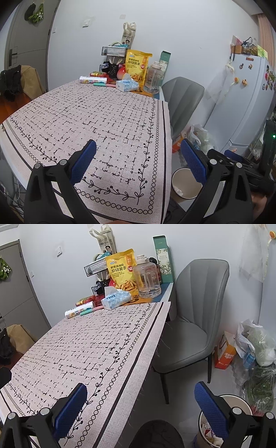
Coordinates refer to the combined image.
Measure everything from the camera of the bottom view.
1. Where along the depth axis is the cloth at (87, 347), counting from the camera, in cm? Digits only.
41.6
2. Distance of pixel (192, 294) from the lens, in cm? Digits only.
85.1
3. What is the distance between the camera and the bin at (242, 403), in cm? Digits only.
39.0
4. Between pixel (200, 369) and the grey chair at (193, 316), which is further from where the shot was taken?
pixel (200, 369)
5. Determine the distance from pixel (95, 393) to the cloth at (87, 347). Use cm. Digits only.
19.5
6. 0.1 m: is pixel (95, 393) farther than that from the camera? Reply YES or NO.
YES
